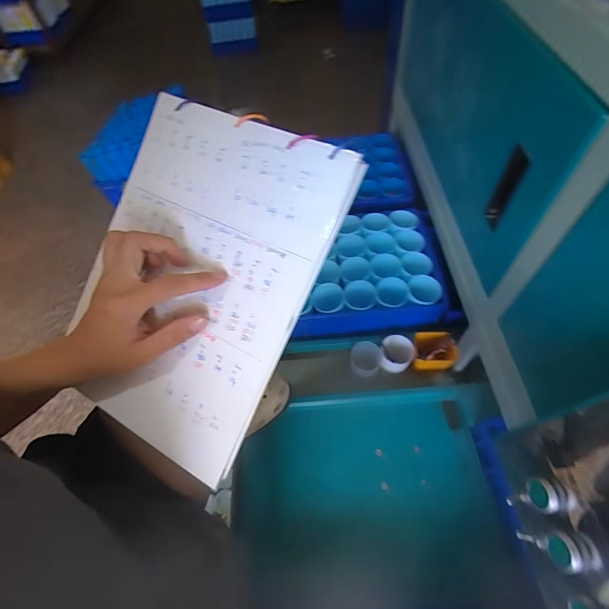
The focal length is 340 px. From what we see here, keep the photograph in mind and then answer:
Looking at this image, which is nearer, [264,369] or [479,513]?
[264,369]

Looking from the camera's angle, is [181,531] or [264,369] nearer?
[264,369]

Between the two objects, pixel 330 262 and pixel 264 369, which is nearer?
pixel 264 369

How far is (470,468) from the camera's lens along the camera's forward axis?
59.6cm

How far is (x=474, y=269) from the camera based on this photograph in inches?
30.98

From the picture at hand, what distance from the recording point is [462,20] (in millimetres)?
547

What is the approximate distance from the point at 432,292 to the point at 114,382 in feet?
1.873

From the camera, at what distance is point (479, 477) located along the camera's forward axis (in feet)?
1.923

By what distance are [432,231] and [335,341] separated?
376 millimetres

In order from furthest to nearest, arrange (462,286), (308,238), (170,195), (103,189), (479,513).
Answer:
1. (103,189)
2. (462,286)
3. (479,513)
4. (170,195)
5. (308,238)

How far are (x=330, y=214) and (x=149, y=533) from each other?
13.49 inches

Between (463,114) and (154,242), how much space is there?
27.57 inches

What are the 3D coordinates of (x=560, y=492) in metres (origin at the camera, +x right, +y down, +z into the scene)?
(0.239, 0.175, 0.322)

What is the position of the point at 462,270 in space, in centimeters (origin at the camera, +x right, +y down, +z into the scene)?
(36.9, -8.0, 80.6)

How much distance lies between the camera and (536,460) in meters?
0.358

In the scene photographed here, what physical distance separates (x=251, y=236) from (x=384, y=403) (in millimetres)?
483

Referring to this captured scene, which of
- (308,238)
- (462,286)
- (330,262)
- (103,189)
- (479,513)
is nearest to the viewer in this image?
(308,238)

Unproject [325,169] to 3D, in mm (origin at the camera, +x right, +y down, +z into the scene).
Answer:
(16, -107, 273)

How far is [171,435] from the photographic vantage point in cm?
30.0

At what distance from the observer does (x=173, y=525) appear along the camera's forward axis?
0.347 meters

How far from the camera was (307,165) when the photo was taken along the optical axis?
0.275m

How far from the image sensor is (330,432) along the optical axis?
636mm

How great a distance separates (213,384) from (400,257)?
0.555 metres
